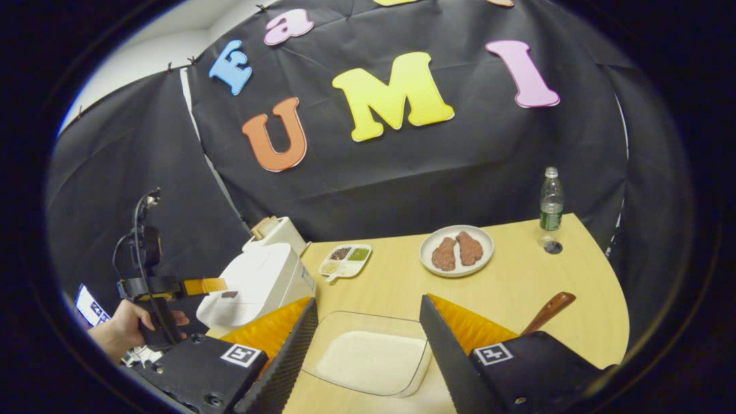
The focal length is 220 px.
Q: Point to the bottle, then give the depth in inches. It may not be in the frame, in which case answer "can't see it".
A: (x=550, y=201), 14 inches
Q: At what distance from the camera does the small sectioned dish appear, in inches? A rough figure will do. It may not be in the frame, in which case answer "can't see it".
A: 25
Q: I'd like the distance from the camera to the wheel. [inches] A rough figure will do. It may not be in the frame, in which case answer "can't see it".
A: can't see it
